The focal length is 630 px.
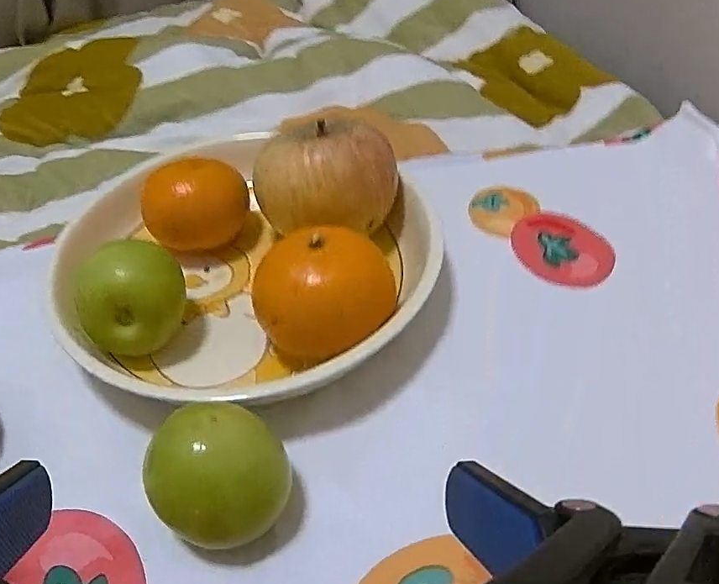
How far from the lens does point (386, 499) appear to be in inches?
9.40

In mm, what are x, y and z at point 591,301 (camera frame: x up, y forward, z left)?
(-4, 313, -123)

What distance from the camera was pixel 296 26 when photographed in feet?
3.497

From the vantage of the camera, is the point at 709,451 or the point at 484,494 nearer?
the point at 484,494

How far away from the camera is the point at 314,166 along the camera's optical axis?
290 mm

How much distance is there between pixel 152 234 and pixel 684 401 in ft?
0.927

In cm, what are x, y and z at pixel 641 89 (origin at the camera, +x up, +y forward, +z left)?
(37.4, 104.5, -53.9)

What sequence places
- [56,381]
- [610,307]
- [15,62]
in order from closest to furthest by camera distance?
1. [56,381]
2. [610,307]
3. [15,62]

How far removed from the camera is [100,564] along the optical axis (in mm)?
216

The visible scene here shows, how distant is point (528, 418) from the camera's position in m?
0.265

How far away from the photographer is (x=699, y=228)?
351mm

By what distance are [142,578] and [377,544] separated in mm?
92

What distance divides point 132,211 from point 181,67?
55.8 cm

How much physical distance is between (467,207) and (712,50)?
0.763 metres

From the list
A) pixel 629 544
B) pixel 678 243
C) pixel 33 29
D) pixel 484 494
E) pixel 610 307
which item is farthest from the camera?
pixel 33 29

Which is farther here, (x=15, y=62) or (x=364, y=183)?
(x=15, y=62)

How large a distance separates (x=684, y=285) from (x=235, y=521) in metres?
0.268

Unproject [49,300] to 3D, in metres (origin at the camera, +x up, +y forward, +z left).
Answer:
(-0.003, 0.274, 0.148)

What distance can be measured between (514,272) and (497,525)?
22.9 centimetres

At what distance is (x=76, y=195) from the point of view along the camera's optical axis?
72.2 cm

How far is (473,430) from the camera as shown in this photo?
26.1 cm

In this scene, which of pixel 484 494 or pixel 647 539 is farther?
pixel 484 494

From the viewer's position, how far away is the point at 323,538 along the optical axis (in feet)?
0.746
